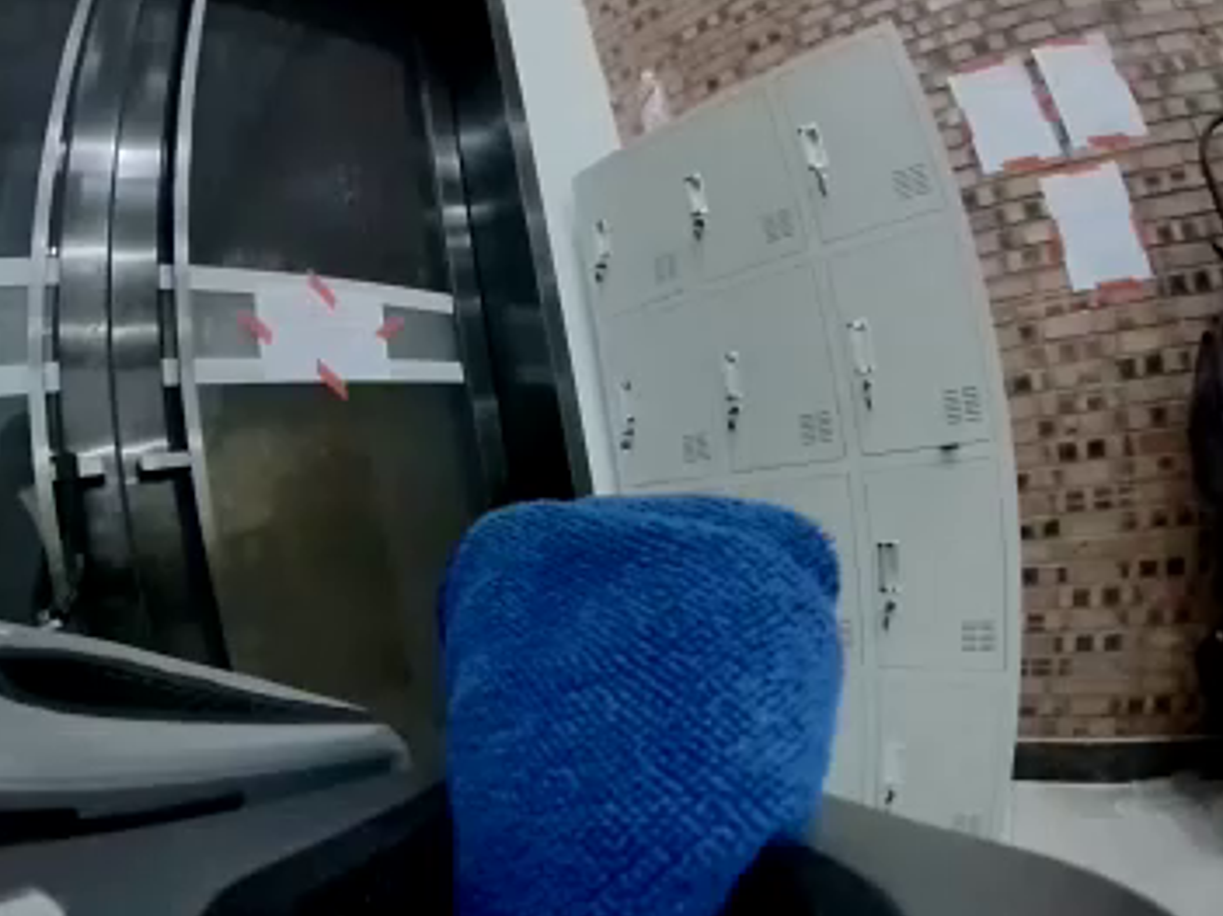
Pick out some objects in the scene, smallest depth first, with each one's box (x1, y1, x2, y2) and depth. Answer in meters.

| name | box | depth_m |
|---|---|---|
| gray metal locker | [770, 28, 962, 240] | 0.869 |
| gray metal locker | [826, 223, 993, 456] | 0.886 |
| gray metal locker | [864, 453, 1007, 672] | 0.904 |
| gray metal locker | [868, 669, 1014, 836] | 0.921 |
| gray metal locker | [714, 474, 868, 665] | 1.054 |
| gray metal locker | [822, 665, 875, 805] | 1.066 |
| white paper sheet | [254, 279, 390, 383] | 1.066 |
| gray metal locker | [648, 87, 808, 282] | 1.079 |
| gray metal locker | [704, 265, 843, 470] | 1.087 |
| gray metal locker | [575, 129, 693, 317] | 1.272 |
| gray metal locker | [603, 303, 725, 488] | 1.282 |

